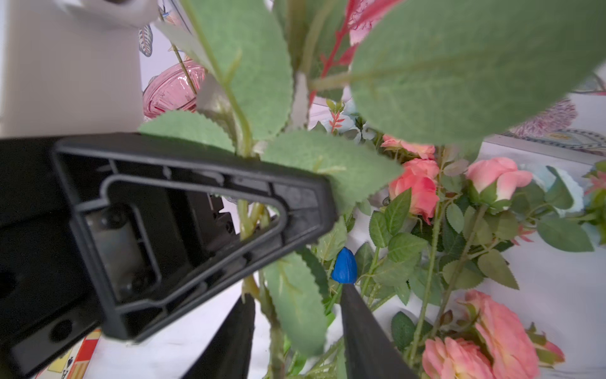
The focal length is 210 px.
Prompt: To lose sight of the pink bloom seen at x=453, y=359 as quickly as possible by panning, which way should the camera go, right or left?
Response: Left

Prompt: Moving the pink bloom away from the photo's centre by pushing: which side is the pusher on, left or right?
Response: Left

